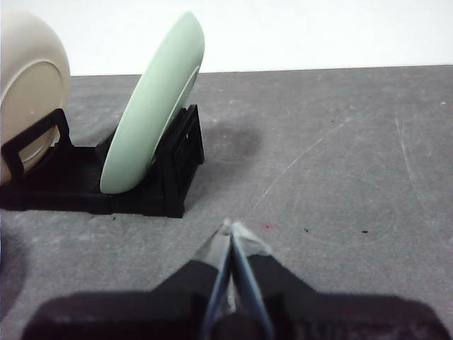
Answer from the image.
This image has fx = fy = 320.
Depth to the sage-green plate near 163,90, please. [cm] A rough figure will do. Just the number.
25
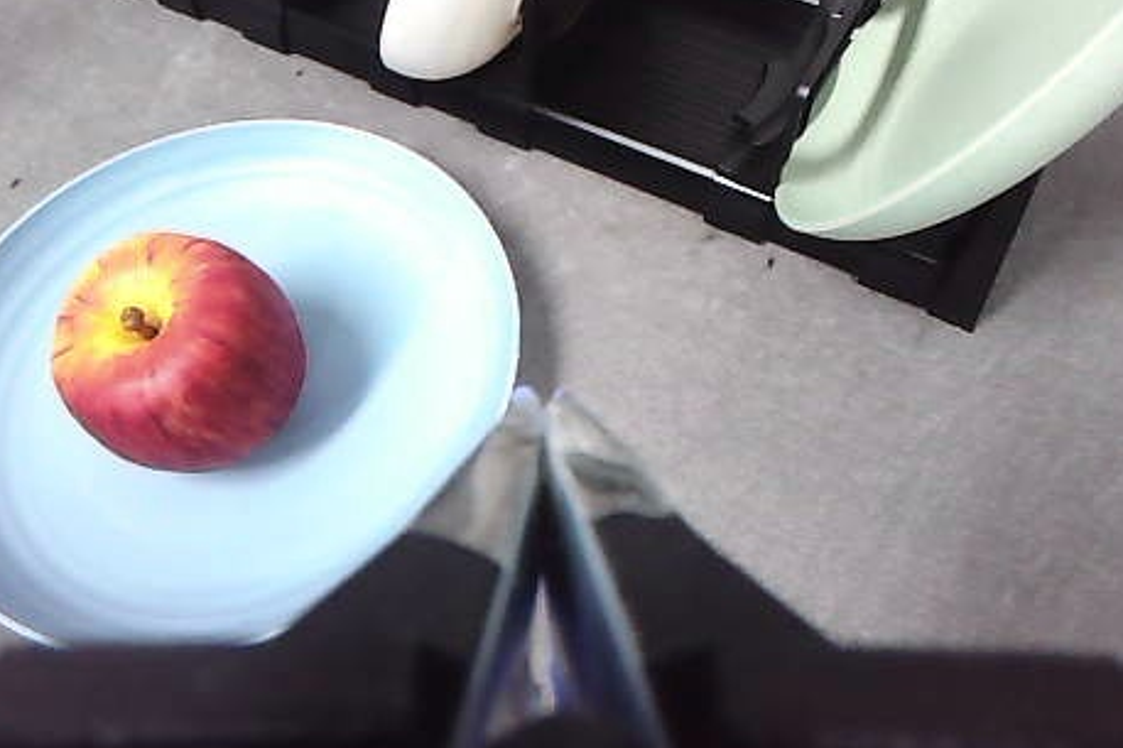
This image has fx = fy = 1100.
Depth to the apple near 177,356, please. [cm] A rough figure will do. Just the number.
31
